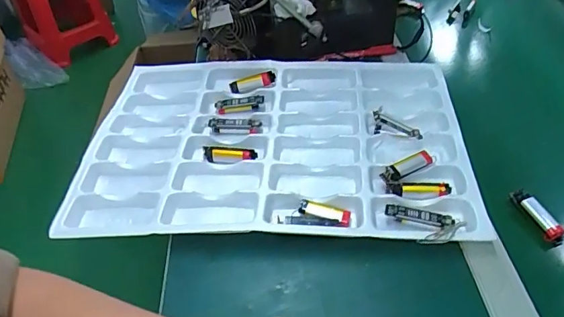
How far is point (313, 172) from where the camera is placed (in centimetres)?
55.5

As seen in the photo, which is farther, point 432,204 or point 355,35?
point 355,35

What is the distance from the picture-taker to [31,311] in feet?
1.089

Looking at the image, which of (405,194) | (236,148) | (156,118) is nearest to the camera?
(405,194)

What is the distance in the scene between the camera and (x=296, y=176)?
55.2 cm

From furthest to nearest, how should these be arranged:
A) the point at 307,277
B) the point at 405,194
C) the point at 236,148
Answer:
1. the point at 236,148
2. the point at 405,194
3. the point at 307,277

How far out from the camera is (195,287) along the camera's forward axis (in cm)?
45.9

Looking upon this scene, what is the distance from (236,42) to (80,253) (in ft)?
1.370

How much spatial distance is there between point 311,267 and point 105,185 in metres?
0.276

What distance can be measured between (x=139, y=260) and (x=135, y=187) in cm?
10.3

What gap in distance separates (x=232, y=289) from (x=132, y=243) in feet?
0.389

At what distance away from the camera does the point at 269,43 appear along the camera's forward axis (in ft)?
2.469

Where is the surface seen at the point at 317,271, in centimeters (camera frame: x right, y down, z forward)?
(3.5, 11.2, 45.9)

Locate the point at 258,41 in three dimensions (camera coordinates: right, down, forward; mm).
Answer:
(-39, -190, 756)

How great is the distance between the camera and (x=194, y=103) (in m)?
0.677

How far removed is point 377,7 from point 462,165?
1.055 feet

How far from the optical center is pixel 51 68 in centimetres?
241.7

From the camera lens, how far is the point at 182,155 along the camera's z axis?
22.57 inches

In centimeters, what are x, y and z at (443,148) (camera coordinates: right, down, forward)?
(19.9, -1.2, 57.4)

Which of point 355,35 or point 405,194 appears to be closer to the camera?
point 405,194

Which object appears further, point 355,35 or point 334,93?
point 355,35

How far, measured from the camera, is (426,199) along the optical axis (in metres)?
0.504

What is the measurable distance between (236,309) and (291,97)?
326mm
